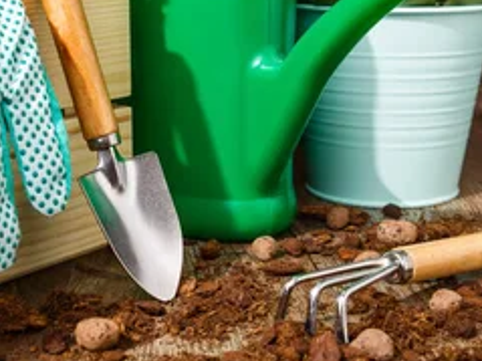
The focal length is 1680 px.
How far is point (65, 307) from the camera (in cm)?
93.8
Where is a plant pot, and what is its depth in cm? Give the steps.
Pixel: (398, 107)
Edges: (343, 200), (460, 7)
Size in the image = √((460 − 343)² + (200 − 7)²) = 226 px
True size ≈ 15.3 cm
Distance from the camera = focal length × true size / size in the image = 1680 × 15.3 / 226 = 113.7 cm
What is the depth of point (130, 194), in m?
0.936
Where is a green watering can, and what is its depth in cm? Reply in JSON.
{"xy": [249, 31], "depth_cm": 104.0}
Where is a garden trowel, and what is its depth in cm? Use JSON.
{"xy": [111, 176], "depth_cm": 93.2}
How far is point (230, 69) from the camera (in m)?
1.043
